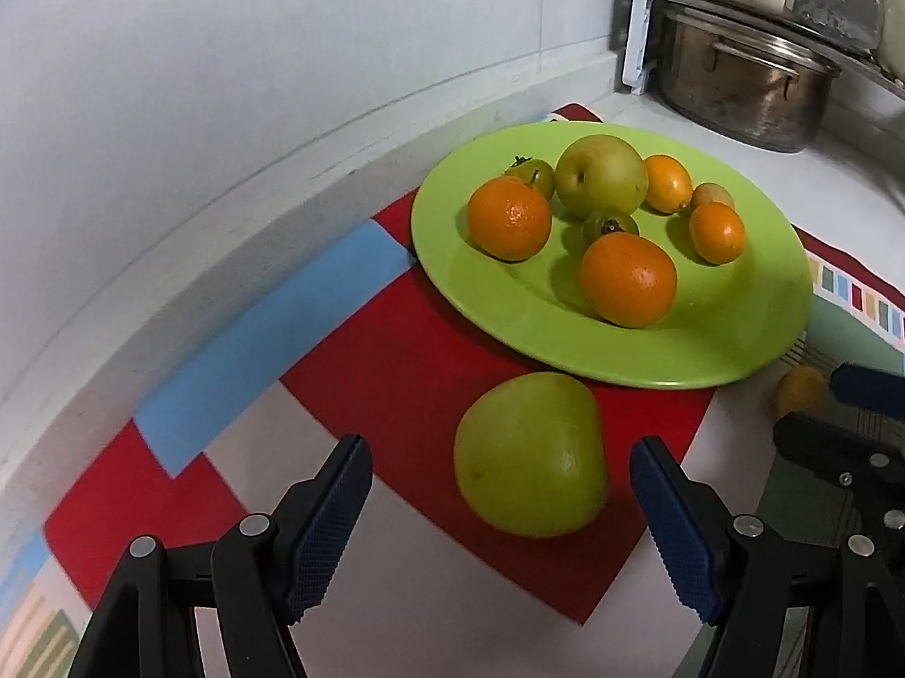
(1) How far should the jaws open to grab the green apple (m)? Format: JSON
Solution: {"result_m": 0.041}
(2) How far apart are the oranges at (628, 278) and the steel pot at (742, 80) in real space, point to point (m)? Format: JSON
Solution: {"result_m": 0.292}
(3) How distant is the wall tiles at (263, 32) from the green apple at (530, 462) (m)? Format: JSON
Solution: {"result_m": 0.195}
